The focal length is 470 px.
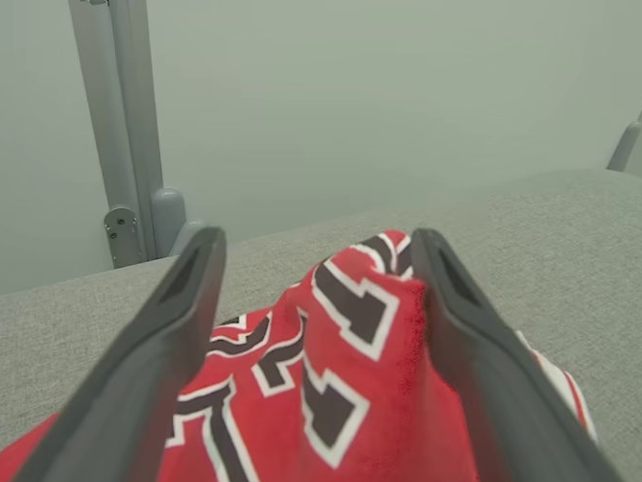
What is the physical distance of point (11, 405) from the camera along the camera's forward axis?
0.674 feet

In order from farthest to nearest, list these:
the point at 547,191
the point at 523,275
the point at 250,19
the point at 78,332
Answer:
the point at 250,19
the point at 547,191
the point at 523,275
the point at 78,332

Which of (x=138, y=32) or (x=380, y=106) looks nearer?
(x=138, y=32)

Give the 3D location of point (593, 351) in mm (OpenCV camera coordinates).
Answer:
(152, 61, 267)

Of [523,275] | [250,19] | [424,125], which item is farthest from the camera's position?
[424,125]

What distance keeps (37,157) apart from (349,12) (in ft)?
1.290

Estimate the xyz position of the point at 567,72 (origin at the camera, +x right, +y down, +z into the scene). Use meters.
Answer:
(0.423, -0.289, 0.797)

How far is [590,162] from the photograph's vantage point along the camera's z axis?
39.04 inches

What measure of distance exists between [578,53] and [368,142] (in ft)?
1.339

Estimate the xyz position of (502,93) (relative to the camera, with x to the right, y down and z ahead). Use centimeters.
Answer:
(29.4, -23.9, 75.6)

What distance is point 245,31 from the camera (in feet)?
1.688

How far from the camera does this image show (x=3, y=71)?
416 millimetres

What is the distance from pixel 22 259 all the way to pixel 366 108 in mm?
478

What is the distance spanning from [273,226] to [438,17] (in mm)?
370

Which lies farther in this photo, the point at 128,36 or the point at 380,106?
the point at 380,106

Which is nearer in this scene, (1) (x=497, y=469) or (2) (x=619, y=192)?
(1) (x=497, y=469)

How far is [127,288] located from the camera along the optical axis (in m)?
0.285

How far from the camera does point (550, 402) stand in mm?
67

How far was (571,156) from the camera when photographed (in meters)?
0.949

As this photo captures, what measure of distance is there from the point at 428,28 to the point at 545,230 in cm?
37.3

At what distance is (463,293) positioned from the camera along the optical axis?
0.088m

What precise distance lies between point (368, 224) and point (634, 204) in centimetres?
25.8

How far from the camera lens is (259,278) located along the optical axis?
11.67 inches
